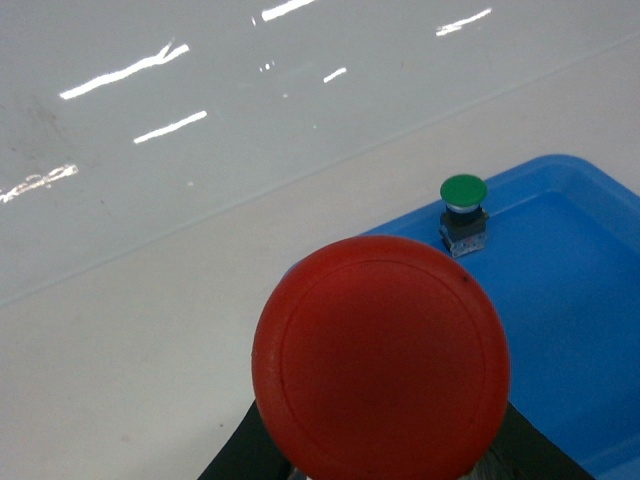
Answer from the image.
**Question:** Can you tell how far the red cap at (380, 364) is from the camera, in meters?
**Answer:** 0.060 meters

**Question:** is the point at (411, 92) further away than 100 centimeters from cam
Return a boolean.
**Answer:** false

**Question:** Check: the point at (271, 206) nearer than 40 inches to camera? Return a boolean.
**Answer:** true

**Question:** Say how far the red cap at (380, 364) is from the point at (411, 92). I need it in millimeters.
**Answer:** 531 millimeters

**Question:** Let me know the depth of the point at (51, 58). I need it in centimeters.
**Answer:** 42.9 centimeters

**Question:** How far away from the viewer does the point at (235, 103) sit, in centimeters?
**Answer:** 48.7 centimeters

